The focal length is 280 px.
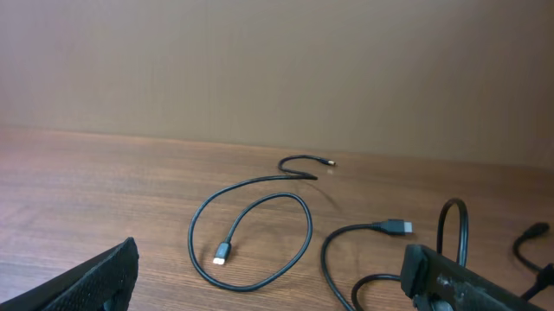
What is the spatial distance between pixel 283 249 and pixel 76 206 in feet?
1.035

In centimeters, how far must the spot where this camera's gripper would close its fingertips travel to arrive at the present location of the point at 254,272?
24.7

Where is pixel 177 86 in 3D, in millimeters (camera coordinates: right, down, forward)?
(-213, -149, 612)

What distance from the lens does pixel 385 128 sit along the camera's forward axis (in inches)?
23.66

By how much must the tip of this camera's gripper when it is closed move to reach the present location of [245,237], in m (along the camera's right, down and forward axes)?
(-0.038, 0.074, 0.276)

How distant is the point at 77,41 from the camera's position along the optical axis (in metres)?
0.592

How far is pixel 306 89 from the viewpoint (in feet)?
1.918

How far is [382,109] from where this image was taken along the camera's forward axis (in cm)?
58.5

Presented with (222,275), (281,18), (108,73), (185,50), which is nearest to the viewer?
(222,275)

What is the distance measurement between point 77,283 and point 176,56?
590 mm

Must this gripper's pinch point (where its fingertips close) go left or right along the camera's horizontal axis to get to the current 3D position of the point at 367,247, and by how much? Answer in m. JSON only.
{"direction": "right", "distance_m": 0.120}

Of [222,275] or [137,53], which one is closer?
[222,275]

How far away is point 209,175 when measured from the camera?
511mm

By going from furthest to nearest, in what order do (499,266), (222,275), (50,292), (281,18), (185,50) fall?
(185,50) → (281,18) → (499,266) → (222,275) → (50,292)

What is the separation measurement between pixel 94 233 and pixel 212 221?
152 millimetres

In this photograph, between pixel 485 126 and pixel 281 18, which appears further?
pixel 485 126

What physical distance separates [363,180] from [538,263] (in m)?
0.253

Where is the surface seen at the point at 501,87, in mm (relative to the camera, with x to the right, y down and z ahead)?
(443, -131, 541)

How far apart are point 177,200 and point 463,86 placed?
575 millimetres

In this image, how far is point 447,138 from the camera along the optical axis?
59.5 cm

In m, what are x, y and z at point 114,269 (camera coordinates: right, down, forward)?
(-0.046, 0.033, 0.081)

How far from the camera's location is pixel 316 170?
0.546 meters

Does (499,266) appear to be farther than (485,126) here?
No

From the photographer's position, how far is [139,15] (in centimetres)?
55.6

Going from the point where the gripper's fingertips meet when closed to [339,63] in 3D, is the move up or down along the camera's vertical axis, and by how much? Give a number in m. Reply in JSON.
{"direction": "up", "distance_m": 0.216}

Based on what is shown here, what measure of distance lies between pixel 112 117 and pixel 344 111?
536mm

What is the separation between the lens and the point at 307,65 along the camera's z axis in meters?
0.563
